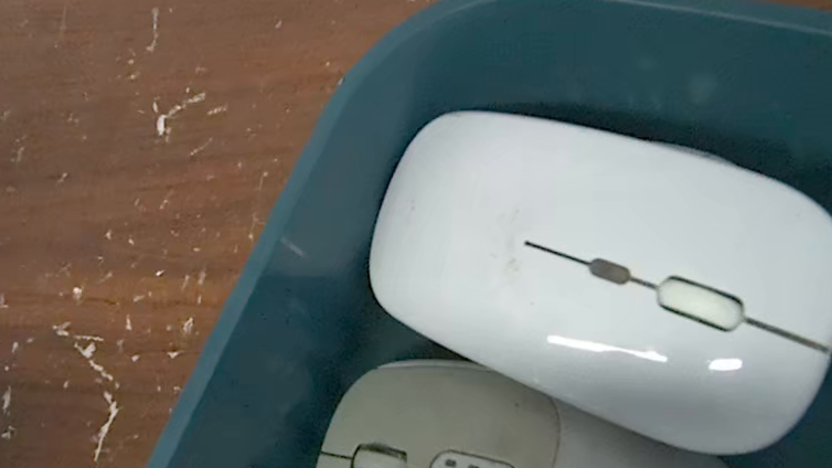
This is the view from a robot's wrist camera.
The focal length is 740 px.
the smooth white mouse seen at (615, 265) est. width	5.8 centimeters
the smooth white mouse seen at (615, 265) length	10.4 centimeters
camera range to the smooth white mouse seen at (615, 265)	15.9 centimeters
